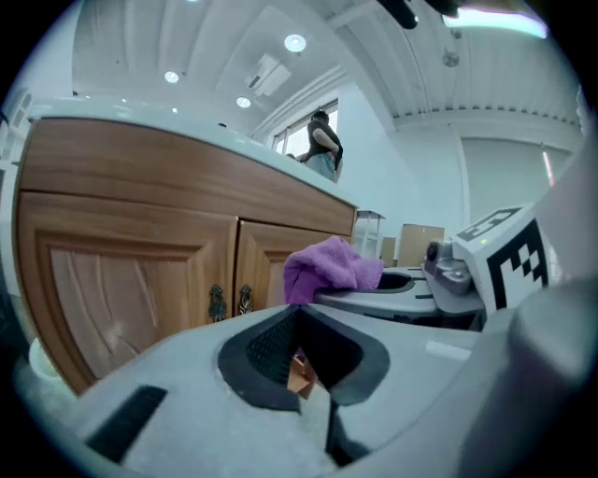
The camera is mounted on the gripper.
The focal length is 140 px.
Question: Can you tell how far pixel (394, 230) is from the camera?
a. 1.957 meters
b. 4.166 meters
c. 8.868 meters
d. 0.919 meters
Answer: a

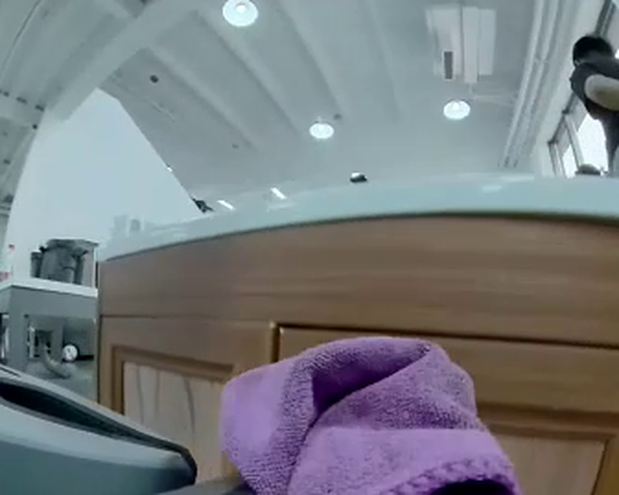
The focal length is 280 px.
Question: Can you tell how far pixel (166, 486) is from the camera?
a. 0.066 meters
b. 0.033 meters
c. 0.135 meters
Answer: a

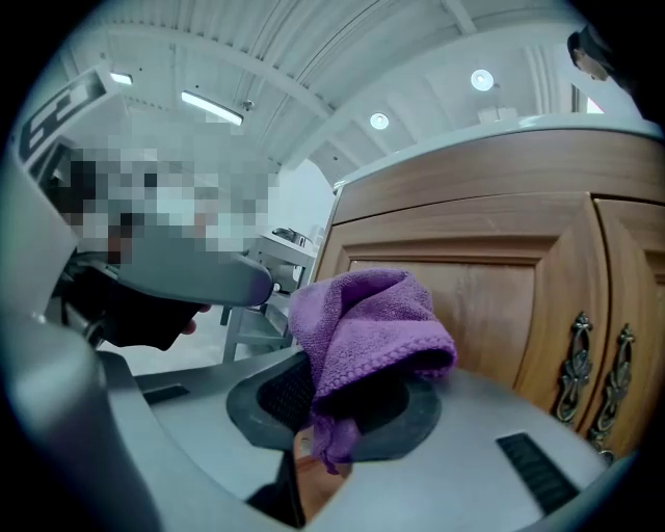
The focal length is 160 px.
Question: Can you tell how far pixel (344, 280) is from the camera?
a. 0.100 meters
b. 0.059 meters
Answer: a

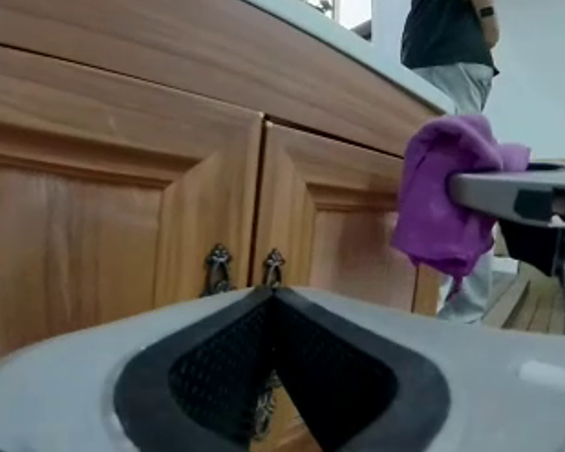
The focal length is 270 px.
Question: Can you tell how far pixel (523, 138) is from the camera?
a. 3.551 meters
b. 1.647 meters
c. 7.657 meters
Answer: b

